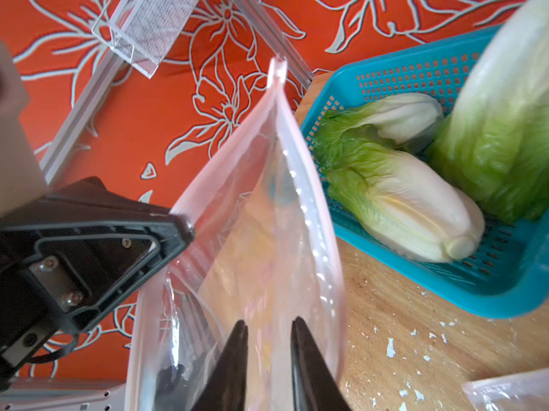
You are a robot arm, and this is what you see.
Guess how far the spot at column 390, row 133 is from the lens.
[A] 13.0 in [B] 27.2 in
[A]
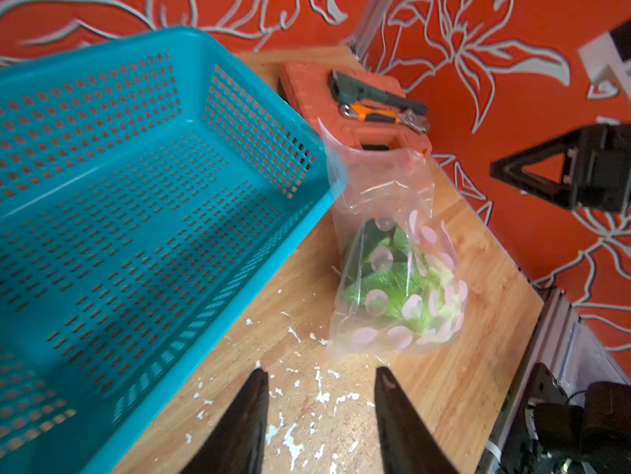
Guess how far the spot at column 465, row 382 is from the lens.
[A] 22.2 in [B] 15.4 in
[B]
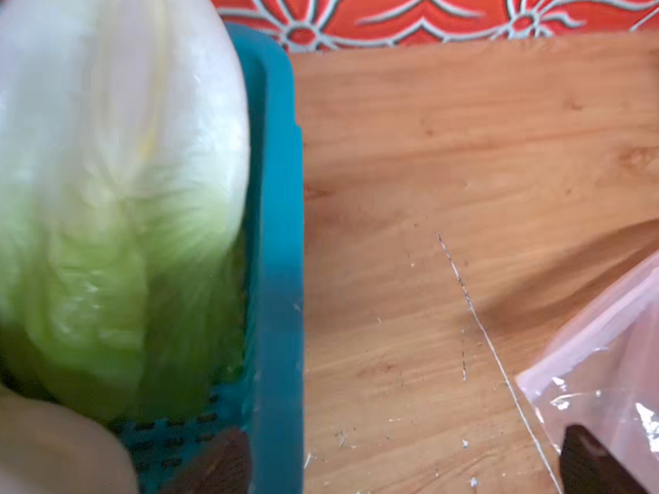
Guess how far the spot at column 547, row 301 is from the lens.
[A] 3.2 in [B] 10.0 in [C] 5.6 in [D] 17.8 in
[B]
